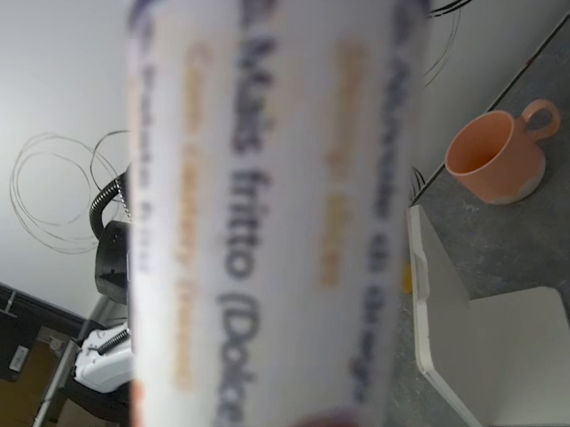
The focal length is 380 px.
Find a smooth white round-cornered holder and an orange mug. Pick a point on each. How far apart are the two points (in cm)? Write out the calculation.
Smooth white round-cornered holder: at (496, 353), depth ≈ 46.5 cm
Orange mug: at (493, 169), depth ≈ 48.0 cm
Difference in the image plane ≈ 21.4 cm
Depth difference = 48.0 - 46.5 = 1.5 cm
Straight-line distance = √(difference in the image plane² + depth difference²) = √(21.4² + 1.5²) = 21.5 cm
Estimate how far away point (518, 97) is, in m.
0.594
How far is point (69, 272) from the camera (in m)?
0.759
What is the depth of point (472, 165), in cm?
54.3
